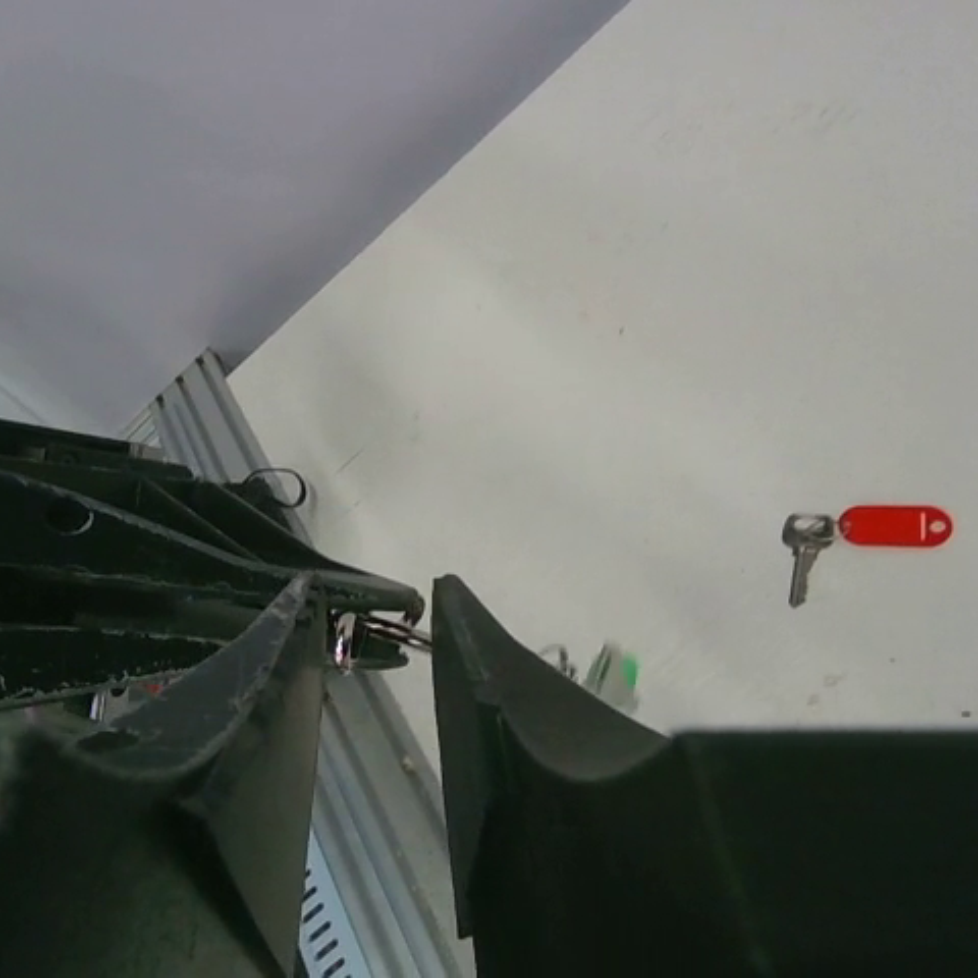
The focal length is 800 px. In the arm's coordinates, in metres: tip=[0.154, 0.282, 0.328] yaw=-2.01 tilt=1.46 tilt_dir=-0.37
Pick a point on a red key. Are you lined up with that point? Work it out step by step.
Red key: at (864, 524)
Where the gripper would land if lowered straight down: (735, 832)
Offset right in the image ~ 0.096 m
Offset up in the image ~ 0.139 m
Image right, in the arm's axes = (cos(yaw), sin(yaw)) = (cos(-2.01), sin(-2.01)) = (-0.425, -0.905)
Image up, in the arm's axes = (-sin(yaw), cos(yaw)) = (0.905, -0.425)
Move = offset right * image right + offset up * image up = 0.096 * (-0.425, -0.905) + 0.139 * (0.905, -0.425) = (0.085, -0.146) m
Goal = tip + move = (0.154, 0.282) + (0.085, -0.146) = (0.239, 0.136) m
Distance to move = sqrt(0.085**2 + (-0.146)**2) = 0.169 m
Lined up (within 0.02 m)? 0.169 >= 0.02, so no
